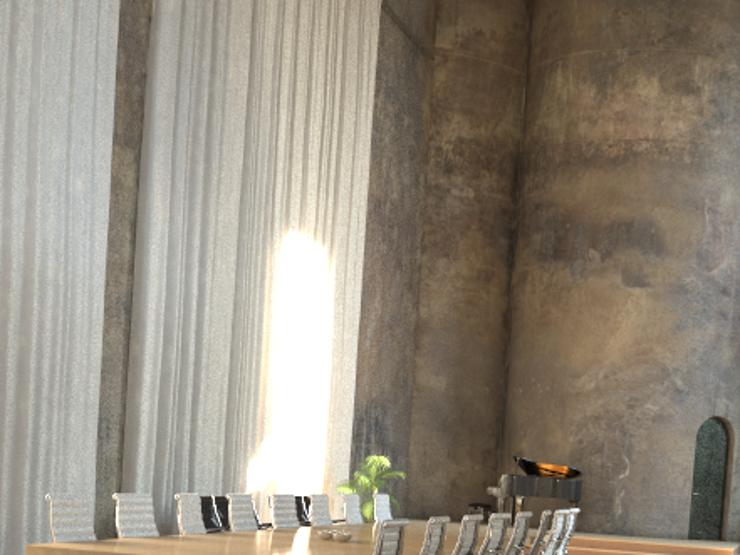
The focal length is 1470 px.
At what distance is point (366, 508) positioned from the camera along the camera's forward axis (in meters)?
22.4

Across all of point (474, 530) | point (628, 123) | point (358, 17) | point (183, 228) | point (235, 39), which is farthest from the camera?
point (628, 123)

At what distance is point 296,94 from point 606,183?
801 centimetres

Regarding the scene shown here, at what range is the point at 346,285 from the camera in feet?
76.6

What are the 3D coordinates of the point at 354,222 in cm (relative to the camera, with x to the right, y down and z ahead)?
(-22, -82, 2370)

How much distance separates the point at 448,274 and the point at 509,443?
338 cm

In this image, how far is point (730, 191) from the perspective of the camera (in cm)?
2698

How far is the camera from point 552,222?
2778 cm

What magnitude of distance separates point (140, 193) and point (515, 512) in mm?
11637

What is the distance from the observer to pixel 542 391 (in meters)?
27.3

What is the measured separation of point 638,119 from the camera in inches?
1066

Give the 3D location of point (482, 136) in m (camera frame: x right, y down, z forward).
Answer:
(2.14, -2.59, 28.79)

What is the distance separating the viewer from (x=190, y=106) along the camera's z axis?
17.8 meters

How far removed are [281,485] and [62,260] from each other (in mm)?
6757

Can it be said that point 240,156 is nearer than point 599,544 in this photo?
Yes

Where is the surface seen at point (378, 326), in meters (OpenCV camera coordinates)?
(0.15, 0.83, 25.66)

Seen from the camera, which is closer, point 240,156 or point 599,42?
point 240,156

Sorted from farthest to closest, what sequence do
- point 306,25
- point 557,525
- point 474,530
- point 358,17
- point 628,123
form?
point 628,123
point 358,17
point 306,25
point 557,525
point 474,530

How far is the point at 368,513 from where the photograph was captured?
22.3 m

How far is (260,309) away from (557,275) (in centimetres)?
896

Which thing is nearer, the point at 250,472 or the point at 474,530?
the point at 474,530

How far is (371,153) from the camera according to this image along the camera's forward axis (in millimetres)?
25064

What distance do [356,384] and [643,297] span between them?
18.7 ft
